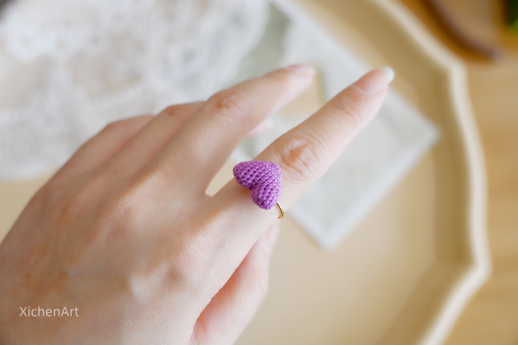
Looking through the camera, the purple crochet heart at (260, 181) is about 5.3 in away.
